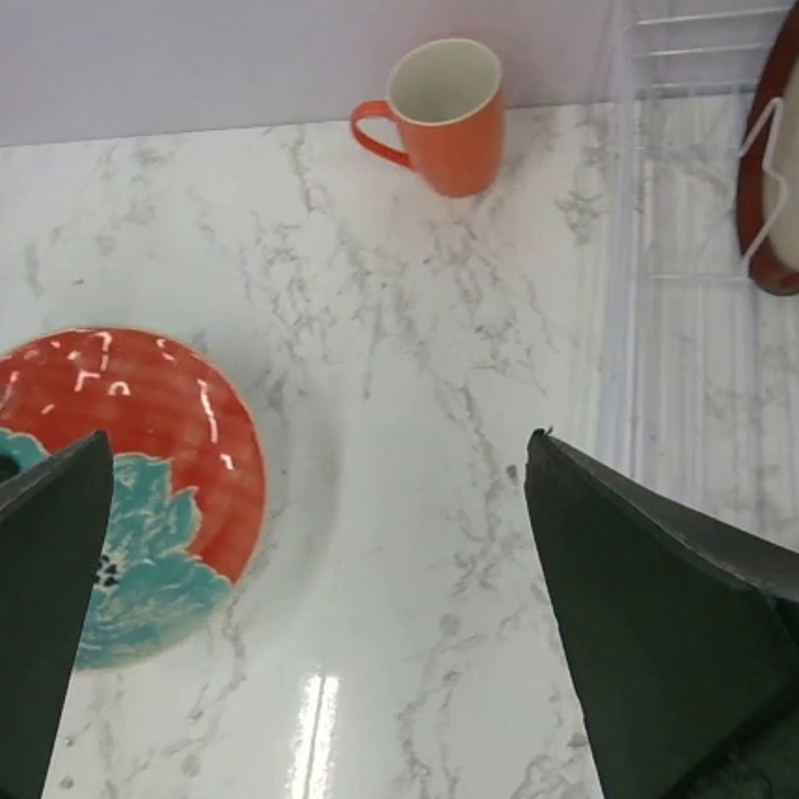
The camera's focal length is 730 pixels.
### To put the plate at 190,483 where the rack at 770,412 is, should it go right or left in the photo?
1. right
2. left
1.

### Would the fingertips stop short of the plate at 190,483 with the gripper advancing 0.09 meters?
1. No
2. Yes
2.

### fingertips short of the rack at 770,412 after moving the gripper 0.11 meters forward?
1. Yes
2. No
1.

